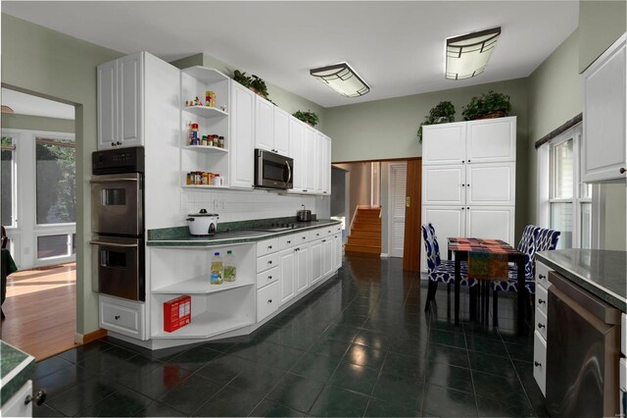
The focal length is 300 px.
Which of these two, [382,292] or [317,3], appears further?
[382,292]

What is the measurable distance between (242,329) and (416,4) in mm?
3327

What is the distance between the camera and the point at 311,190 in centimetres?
485

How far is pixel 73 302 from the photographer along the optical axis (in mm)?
3783

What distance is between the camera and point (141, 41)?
2.98m

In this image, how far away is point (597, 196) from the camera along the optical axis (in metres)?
2.69

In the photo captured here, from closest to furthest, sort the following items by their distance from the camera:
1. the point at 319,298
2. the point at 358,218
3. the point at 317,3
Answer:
the point at 317,3 → the point at 319,298 → the point at 358,218

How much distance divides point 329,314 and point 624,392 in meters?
2.52

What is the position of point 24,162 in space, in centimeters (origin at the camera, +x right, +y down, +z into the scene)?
(-531, -85, 546)

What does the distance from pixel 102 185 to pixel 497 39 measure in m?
4.27

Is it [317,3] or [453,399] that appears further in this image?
[317,3]

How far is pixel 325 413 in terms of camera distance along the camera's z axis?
70.9 inches

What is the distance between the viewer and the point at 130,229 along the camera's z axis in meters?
2.59

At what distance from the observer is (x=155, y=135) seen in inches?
105

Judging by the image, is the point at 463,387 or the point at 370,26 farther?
the point at 370,26

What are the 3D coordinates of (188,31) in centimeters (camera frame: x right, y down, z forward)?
(-121, -171, 289)

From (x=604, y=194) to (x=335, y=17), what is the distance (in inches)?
110

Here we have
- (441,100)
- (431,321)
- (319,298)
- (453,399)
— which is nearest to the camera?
(453,399)

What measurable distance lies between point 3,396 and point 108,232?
7.98ft

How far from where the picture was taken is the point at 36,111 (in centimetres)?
530

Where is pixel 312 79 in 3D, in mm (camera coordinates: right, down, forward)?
(-21, -1865, 4316)

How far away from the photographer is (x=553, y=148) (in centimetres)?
380

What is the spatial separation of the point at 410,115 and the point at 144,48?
403 centimetres
